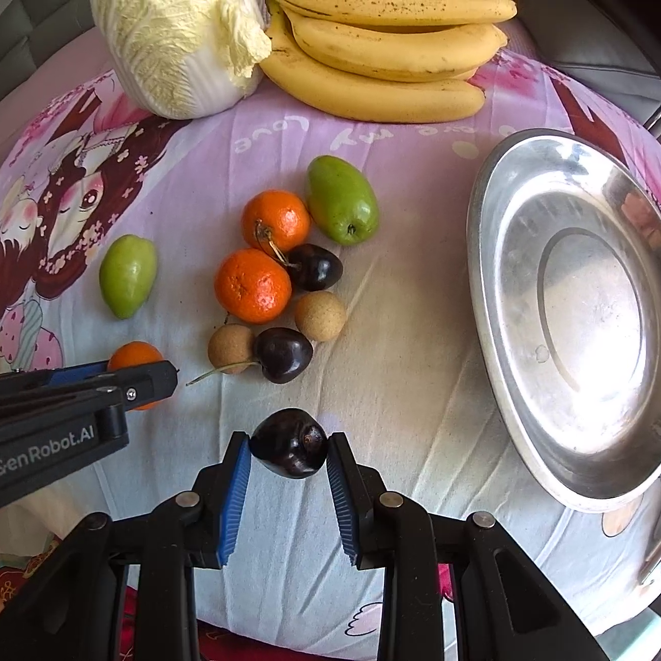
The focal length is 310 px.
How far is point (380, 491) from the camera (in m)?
0.084
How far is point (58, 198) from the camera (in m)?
0.229
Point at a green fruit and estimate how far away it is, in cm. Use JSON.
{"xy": [342, 205], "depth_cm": 14.0}
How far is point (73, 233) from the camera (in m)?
0.218
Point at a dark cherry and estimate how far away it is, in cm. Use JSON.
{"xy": [289, 441], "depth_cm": 11.0}
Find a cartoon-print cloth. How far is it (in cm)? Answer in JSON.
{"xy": [96, 171], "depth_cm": 21.8}
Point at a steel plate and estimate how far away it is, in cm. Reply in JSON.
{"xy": [534, 221], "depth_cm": 13.6}
